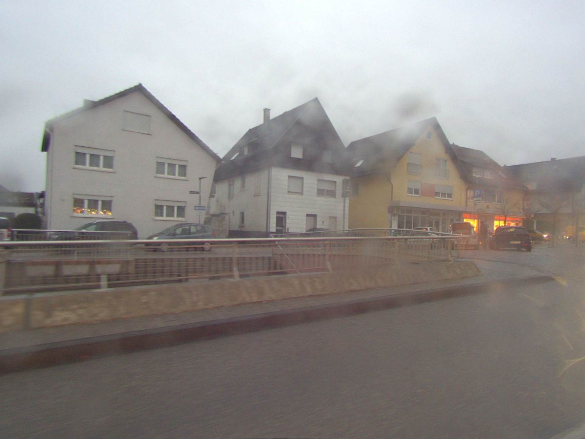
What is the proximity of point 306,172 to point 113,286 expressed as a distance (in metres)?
22.0

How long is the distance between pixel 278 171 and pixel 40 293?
21.5 m

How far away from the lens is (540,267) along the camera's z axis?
11666 millimetres

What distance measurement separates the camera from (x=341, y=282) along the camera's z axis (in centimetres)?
707

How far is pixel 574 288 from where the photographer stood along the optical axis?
8.65m

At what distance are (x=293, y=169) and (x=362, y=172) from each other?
9959mm

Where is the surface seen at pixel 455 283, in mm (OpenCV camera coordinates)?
(3613, 1358, 8083)

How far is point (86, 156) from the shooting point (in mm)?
21521

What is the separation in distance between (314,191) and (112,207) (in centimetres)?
1698

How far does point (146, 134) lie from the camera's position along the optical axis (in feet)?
77.3

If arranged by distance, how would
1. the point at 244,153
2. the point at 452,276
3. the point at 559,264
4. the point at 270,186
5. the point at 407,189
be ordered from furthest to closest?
the point at 407,189 → the point at 244,153 → the point at 270,186 → the point at 559,264 → the point at 452,276

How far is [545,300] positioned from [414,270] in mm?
2491

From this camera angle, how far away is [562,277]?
10.1 meters

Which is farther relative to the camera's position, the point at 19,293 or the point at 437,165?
the point at 437,165

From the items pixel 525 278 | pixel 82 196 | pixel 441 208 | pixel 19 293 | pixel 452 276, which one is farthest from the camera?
pixel 441 208

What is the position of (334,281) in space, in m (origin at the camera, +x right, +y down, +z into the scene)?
(0.81, 1.16, 6.99)

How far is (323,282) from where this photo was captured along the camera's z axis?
22.3 ft

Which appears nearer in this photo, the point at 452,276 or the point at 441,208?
the point at 452,276

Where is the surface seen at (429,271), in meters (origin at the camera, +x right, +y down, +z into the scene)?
(3.23, 1.19, 8.63)

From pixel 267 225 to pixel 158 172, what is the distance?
10004mm

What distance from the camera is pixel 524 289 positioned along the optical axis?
27.4 feet

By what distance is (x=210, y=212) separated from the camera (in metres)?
36.4

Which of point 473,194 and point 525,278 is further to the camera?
point 473,194
